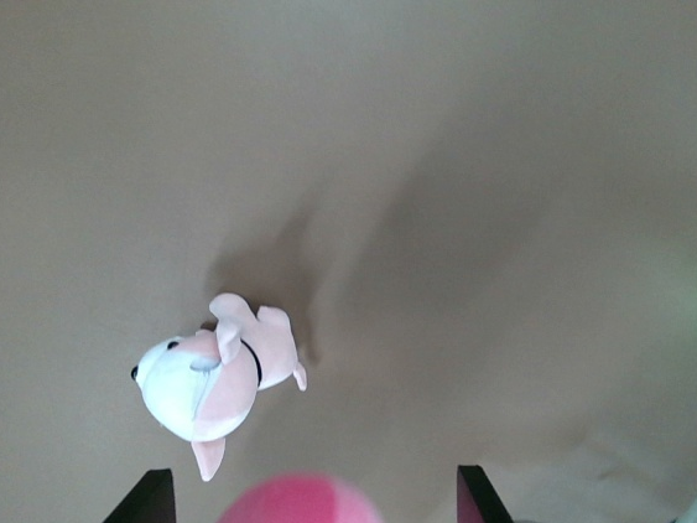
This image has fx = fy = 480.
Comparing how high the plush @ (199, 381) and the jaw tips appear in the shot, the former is higher.
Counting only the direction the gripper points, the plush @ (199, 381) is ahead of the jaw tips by 26 centimetres.
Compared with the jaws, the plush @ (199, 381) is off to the left.
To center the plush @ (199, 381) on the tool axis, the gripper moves 12 centimetres left and 4 centimetres down.
